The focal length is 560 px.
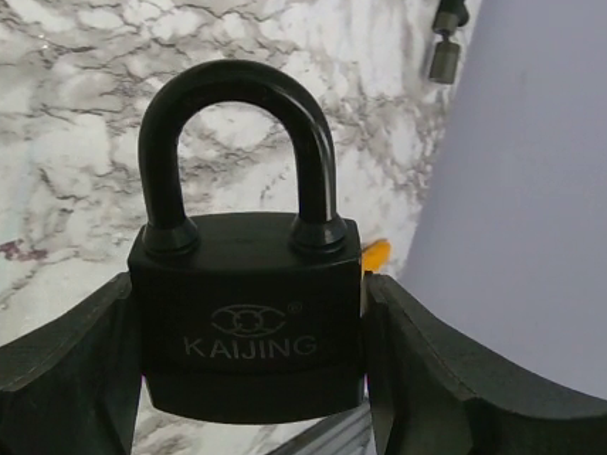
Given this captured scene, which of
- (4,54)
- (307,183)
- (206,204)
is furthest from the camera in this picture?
(206,204)

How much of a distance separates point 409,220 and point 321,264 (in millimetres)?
617

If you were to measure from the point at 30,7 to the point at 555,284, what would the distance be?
26.13 inches

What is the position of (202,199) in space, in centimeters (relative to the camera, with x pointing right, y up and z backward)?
(-6.3, 1.8, -34.2)

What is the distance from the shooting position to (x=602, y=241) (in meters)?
0.679

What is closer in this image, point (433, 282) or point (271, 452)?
point (271, 452)

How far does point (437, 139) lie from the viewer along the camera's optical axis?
2.390 ft

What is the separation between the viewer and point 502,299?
729 mm

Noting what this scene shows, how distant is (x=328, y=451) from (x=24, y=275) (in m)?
0.542

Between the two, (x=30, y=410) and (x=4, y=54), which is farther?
(x=4, y=54)

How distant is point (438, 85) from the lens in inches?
26.39

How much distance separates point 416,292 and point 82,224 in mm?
584

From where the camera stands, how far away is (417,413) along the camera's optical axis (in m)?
0.087

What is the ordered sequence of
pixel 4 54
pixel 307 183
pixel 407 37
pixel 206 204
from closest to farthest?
pixel 307 183
pixel 4 54
pixel 206 204
pixel 407 37

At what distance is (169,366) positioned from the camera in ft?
0.433

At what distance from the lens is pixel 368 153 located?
0.544 metres

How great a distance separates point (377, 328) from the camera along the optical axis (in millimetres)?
119

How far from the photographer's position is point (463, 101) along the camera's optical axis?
757mm

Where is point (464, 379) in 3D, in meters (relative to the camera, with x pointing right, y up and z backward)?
(0.022, -0.021, -0.079)

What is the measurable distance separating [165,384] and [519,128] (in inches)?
27.07

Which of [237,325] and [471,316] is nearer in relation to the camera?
[237,325]

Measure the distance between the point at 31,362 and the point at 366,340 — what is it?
75 mm

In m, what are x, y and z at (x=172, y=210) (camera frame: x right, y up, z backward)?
(-0.029, 0.004, -0.121)
